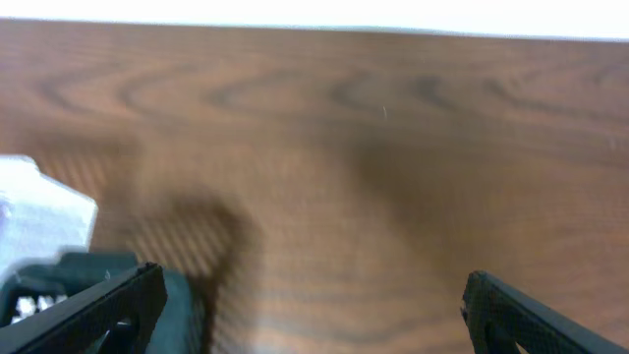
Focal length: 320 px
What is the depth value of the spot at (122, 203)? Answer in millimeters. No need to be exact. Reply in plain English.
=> Relative to the camera, the spot at (122, 203) sits at a depth of 317 millimetres.
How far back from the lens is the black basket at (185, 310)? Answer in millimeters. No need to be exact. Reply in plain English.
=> The distance between the camera and the black basket at (185, 310) comes out to 278 millimetres.
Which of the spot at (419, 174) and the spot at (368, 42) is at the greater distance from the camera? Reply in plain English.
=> Of the two, the spot at (419, 174) and the spot at (368, 42), the farther is the spot at (368, 42).
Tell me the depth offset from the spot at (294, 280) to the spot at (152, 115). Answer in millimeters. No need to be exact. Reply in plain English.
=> The spot at (152, 115) sits deeper in the scene than the spot at (294, 280), by 58 millimetres.
